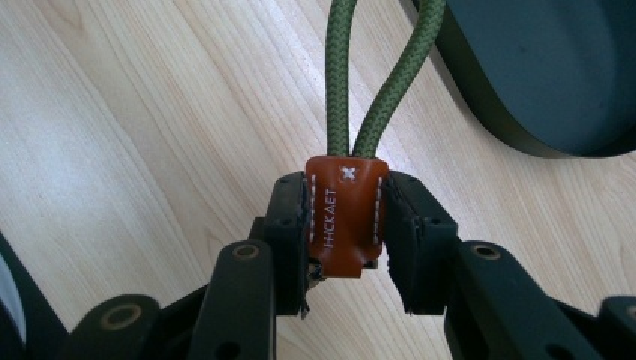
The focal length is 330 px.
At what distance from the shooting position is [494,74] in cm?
21.2

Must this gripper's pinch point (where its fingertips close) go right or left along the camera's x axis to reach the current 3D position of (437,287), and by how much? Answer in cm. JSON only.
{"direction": "right", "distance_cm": 1.9}

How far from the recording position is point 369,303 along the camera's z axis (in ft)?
0.687

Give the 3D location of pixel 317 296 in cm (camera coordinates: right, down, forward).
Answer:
(0.0, 7.3, 20.6)

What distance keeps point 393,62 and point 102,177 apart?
0.625 feet

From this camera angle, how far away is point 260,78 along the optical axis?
7.78 inches

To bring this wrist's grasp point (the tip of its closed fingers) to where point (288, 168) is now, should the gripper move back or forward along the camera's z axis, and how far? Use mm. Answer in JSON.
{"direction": "forward", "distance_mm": 89}

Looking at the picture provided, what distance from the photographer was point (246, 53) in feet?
0.645

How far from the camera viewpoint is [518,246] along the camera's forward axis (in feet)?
0.715

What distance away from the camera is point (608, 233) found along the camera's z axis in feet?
0.734

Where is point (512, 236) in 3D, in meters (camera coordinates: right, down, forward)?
(0.131, 0.037, 0.217)

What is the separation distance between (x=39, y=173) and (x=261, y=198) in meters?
0.129

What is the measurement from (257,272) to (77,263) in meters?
0.185

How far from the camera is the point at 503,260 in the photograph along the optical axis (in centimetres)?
6.8

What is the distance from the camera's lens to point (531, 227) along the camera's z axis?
0.218 meters

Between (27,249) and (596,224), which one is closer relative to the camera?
(27,249)

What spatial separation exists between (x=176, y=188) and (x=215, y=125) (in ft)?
0.146

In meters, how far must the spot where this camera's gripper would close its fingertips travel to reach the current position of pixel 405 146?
0.112

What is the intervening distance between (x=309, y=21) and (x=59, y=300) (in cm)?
22.5

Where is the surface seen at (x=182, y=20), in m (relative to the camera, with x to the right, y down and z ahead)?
(-0.080, -0.096, 0.192)

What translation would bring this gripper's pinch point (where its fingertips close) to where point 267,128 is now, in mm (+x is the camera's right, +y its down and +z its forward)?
(-39, -40, 87)

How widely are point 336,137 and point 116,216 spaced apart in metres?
0.166

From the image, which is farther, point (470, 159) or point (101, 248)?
point (470, 159)

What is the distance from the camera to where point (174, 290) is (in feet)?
0.646

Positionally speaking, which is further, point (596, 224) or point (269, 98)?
point (596, 224)
